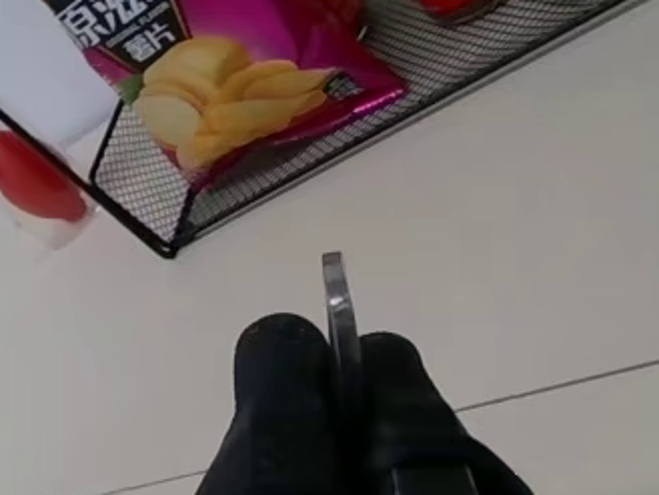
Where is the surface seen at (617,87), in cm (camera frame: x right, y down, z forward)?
(10.2, -5.7, 30.1)

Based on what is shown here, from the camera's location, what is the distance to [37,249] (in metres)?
0.600

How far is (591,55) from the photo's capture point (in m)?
0.322

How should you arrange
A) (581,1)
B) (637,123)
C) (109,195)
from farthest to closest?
(109,195) > (581,1) > (637,123)

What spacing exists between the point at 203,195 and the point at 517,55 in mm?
194

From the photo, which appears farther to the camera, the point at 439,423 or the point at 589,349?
the point at 589,349

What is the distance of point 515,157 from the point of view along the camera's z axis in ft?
1.023

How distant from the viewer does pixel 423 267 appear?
0.996ft

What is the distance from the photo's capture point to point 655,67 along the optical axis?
0.972ft

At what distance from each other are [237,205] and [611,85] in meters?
0.191

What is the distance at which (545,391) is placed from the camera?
234mm

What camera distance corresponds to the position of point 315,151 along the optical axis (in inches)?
15.96

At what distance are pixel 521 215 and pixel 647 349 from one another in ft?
0.258

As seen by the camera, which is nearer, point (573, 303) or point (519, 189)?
point (573, 303)

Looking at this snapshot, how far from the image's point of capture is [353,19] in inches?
17.58

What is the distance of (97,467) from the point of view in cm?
35.5

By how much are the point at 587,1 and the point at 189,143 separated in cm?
19.2

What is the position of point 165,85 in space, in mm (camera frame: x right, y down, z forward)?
(-77, -76, 374)

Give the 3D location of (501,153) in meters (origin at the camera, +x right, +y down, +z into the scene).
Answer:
(0.066, -0.035, 0.318)

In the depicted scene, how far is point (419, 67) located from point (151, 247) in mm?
168

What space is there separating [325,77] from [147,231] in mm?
130

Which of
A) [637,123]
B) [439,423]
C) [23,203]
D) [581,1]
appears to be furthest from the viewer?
[23,203]
